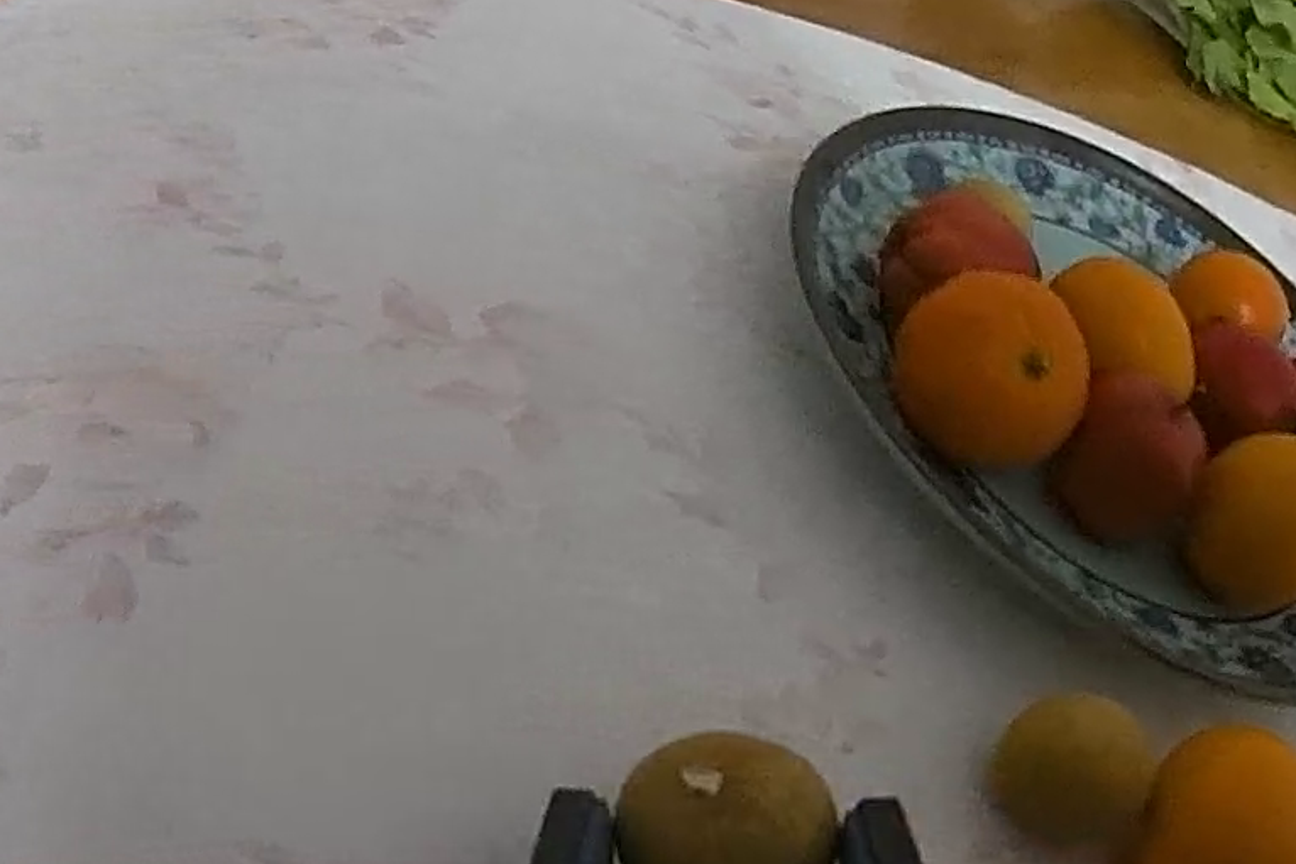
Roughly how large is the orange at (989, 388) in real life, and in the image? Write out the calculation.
True size ≈ 3.4 cm
Edge pixels: (989, 271), (989, 467)
Size in the image = 467 - 271 = 196 px
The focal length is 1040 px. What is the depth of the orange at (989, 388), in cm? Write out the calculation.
Distance from the camera = focal length * true size / size in the image = 1040 * 3.4 / 196 = 18.0 cm
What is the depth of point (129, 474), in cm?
14.4
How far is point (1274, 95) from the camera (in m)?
0.413
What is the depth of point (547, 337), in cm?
18.6
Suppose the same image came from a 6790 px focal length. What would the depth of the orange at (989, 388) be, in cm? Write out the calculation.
Distance from the camera = focal length * true size / size in the image = 6790 * 3.4 / 196 = 117.8 cm
